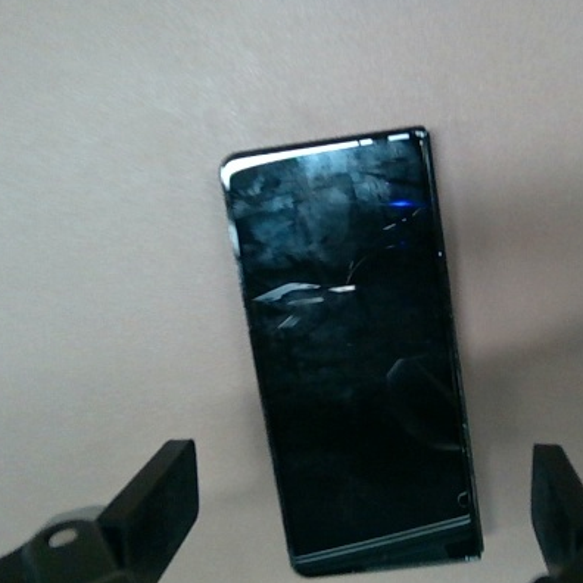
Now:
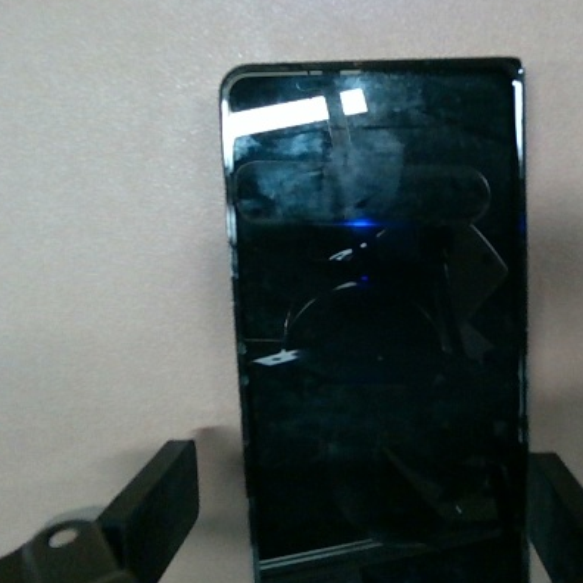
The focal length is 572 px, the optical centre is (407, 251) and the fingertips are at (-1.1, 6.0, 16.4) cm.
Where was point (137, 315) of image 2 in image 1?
[178, 332]
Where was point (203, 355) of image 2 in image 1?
[229, 355]
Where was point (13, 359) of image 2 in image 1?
[94, 372]
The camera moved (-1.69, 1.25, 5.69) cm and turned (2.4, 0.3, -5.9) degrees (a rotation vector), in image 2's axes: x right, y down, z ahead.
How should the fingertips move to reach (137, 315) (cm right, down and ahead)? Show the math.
In image 1: (178, 332)
Lens distortion: small
With the camera's turn undone = (178, 332) rotated by (-2.4, -0.3, 5.9) degrees = (165, 332)
Disparity in x = 165 - 137 = 28 px
Pixels from centre = 165 - 407 = -242 px
Depth = (focal length * move right - pixels from centre * move ahead) / disparity = (572 * (-1.69) - (-242) * 5.69) / 28 = (-966.68 - (-1376.98)) / 28 = 410.3 / 28 = 14.7 cm
Right of the camera = (x - centre x) * depth / focal length = (137 - 407) * 14.7 / 572 = -6.9 cm
Down from the camera = (y - centre y) * depth / focal length = (315 - 251) * 14.7 / 572 = 1.6 cm
From the fingertips = (right, down, depth) - fingertips = (-6.9, 1.6, 14.7) - (-1.1, 6.0, 16.4) = (-5.8, -4.4, -1.7) cm
If I closed now, would that point be between the fingertips? no
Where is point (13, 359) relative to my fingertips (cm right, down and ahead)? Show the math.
In image 1: (94, 372)
Lens distortion: small
With the camera's turn undone = (94, 372) rotated by (-2.4, -0.3, 5.9) degrees = (75, 364)
Disparity in x = 75 - 13 = 62 px
Pixels from centre = 75 - 407 = -332 px
Depth = (focal length * move right - pixels from centre * move ahead) / disparity = (572 * (-1.69) - (-332) * 5.69) / 62 = (-966.68 - (-1889.08)) / 62 = 922.4 / 62 = 14.9 cm
Right of the camera ≈ -10.4 cm
Down from the camera ≈ 2.9 cm
From the fingertips = (right, down, depth) - fingertips = (-10.4, 2.9, 14.9) - (-1.1, 6.0, 16.4) = (-9.3, -3.1, -1.5) cm
If I closed now, would that point be between the fingertips? no
